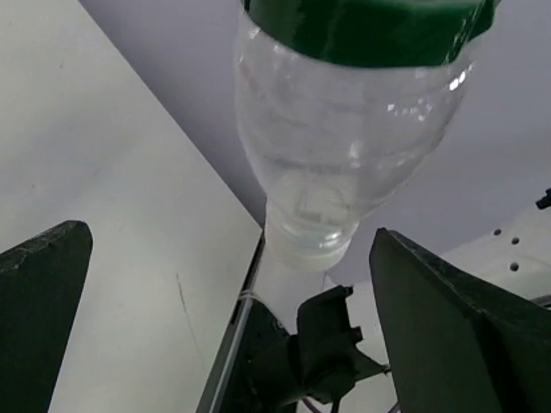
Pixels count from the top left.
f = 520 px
[request] Determine whether the spot at pixel (535, 138) or the spot at pixel (421, 1) is closer to the camera. Tell me briefly.
[reply] That's the spot at pixel (421, 1).
[request] In this picture, how far from the camera is the spot at pixel (489, 104)? Roughly is fine. Tell me briefly.
[reply] Roughly 65 cm from the viewpoint.
[request] Depth of the spot at pixel (509, 60) from the viewer? Roughly is fine. Tell me briefly.
[reply] Its depth is about 62 cm.
[request] distance from camera to the spot at pixel (408, 389)? Roughly is fine. Tell me briefly.
[reply] It's about 12 cm away.
[request] Quick one: depth of the spot at pixel (434, 283)? Roughly is fine. Tell me briefly.
[reply] About 10 cm.
[request] Distance of the spot at pixel (13, 344) from the lens? Roughly is fine. Tell me briefly.
[reply] Roughly 10 cm from the viewpoint.
[request] What distance is there between the spot at pixel (434, 283) and the spot at pixel (421, 1)? Roughly is fine. Tell me briefly.
[reply] I'd say 5 cm.
